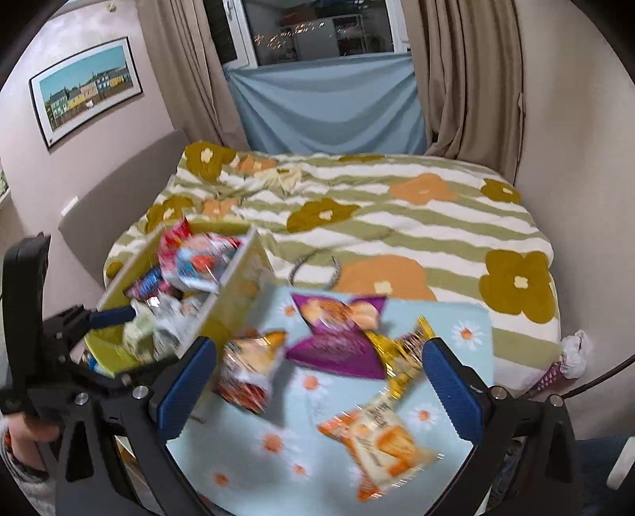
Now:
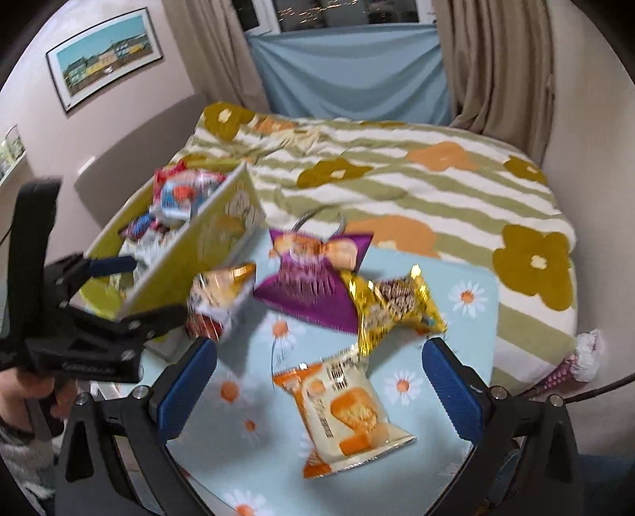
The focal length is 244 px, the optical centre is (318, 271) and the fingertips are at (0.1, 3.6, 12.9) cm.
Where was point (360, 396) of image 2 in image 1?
[399, 431]
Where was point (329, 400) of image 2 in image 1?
[375, 438]
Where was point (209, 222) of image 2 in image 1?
[232, 291]
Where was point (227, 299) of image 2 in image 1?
[264, 365]
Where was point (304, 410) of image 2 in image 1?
[355, 450]
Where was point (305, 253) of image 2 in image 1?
[335, 319]
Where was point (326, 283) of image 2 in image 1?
[355, 344]
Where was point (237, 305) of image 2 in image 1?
[273, 369]
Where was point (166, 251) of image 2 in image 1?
[198, 325]
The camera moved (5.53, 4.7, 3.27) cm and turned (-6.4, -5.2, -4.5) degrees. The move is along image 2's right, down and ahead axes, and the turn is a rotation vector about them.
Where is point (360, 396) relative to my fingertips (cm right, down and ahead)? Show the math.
In image 1: (399, 431)
Lens distortion: too large to triangulate
Depth ~ 18.1 cm
Right of the camera ~ 3.4 cm
Down from the camera ~ 10.4 cm
Offset = (right, down, depth) - fingertips = (3.4, 10.4, 18.1) - (0.1, 3.6, 12.9) = (3.3, 6.8, 5.2) cm
Between the fingers? no
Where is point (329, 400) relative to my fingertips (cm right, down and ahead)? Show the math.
In image 1: (375, 438)
Lens distortion: too large to triangulate
Depth ~ 18.4 cm
Right of the camera ~ 0.9 cm
Down from the camera ~ 10.8 cm
Offset = (right, down, depth) - fingertips = (0.9, 10.8, 18.4) - (0.1, 3.6, 12.9) = (0.8, 7.2, 5.5) cm
Between the fingers? no
